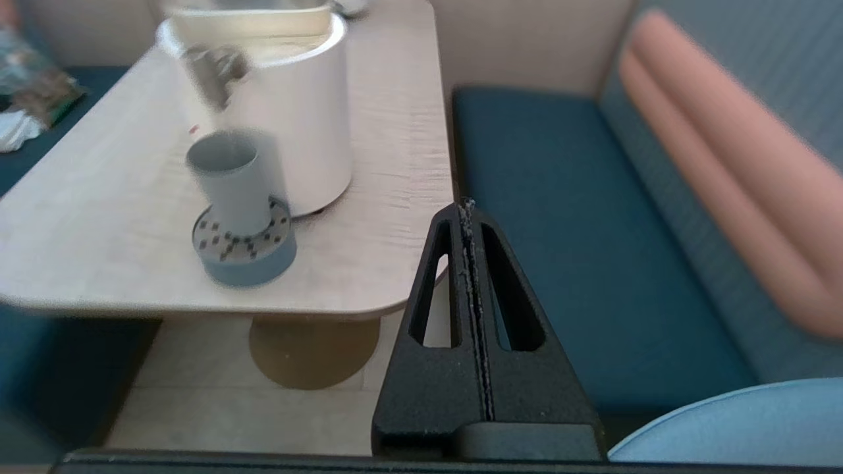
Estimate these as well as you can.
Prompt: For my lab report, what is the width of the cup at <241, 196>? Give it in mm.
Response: about 67 mm

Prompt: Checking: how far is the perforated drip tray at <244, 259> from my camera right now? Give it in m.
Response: about 0.505 m

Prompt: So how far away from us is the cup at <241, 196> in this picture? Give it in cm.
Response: about 47.5 cm

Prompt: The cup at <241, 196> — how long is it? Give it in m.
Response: about 0.126 m

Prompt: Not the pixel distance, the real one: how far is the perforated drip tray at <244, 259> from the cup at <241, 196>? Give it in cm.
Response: about 7.8 cm

